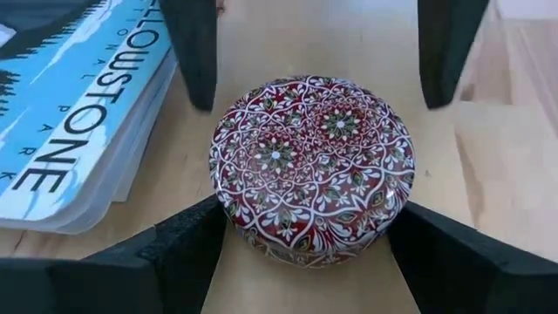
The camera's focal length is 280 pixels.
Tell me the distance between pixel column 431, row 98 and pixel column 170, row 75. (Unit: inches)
4.3 inches.
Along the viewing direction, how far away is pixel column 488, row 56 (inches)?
6.0 inches.
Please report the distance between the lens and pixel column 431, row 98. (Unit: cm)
9.5 centimetres.
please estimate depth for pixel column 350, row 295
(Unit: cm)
9.6 centimetres.
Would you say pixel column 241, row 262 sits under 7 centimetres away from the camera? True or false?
False.
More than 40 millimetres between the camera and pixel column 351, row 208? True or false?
True.
